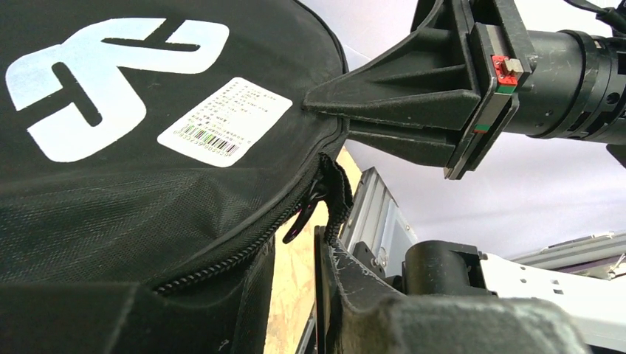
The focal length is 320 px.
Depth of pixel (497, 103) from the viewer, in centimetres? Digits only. 14.2
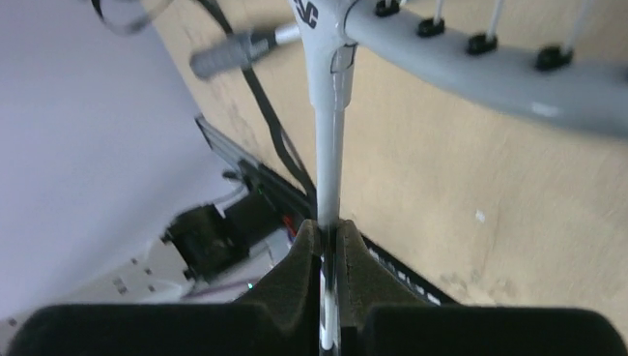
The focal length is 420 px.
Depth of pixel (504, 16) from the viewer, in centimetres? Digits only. 12.8
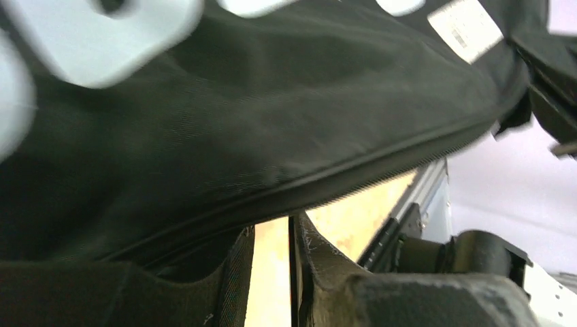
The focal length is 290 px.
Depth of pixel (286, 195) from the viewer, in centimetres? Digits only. 11.1
